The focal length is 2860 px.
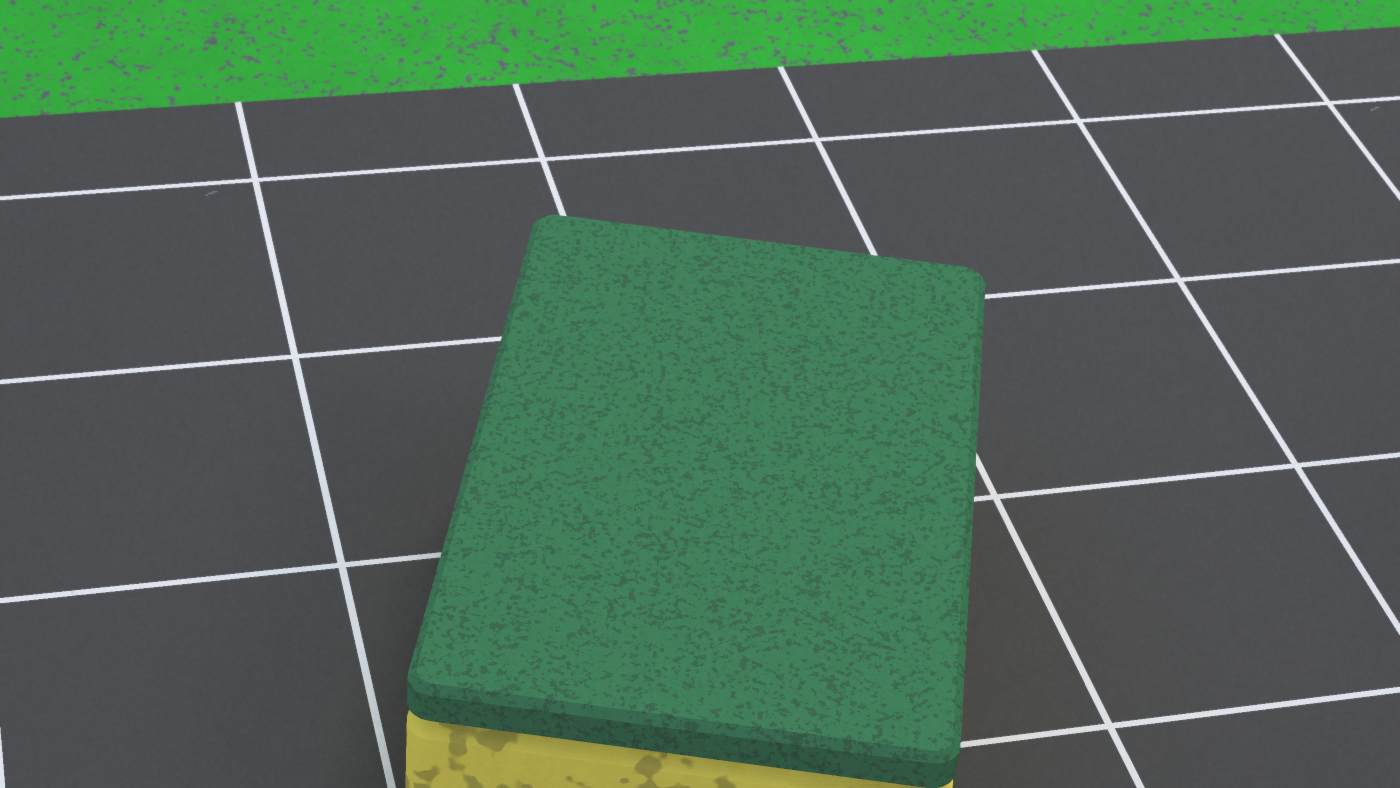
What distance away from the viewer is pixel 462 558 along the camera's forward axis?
344 millimetres

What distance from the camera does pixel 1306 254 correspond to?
1.573ft

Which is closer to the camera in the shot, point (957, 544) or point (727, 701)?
point (727, 701)

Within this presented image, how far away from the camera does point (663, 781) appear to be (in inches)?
13.02

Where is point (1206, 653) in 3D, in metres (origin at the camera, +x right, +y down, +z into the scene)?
(0.071, 0.036, 0.399)

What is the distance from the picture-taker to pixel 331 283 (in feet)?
1.48

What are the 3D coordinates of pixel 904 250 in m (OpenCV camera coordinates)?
(0.034, -0.024, 0.471)

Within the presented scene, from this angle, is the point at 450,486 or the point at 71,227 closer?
the point at 450,486

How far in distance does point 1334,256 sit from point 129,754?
0.730ft

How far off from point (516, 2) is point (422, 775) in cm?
155.3

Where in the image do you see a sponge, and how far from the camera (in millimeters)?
[709, 523], 353 millimeters

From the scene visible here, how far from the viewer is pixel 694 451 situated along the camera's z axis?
364 mm

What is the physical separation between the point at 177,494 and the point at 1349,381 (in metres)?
0.18

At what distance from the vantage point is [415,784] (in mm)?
336

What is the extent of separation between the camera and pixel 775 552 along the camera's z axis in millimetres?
349

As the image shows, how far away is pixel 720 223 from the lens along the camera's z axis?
47.3 cm

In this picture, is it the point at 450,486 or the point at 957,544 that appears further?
the point at 450,486

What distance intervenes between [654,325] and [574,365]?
14 mm
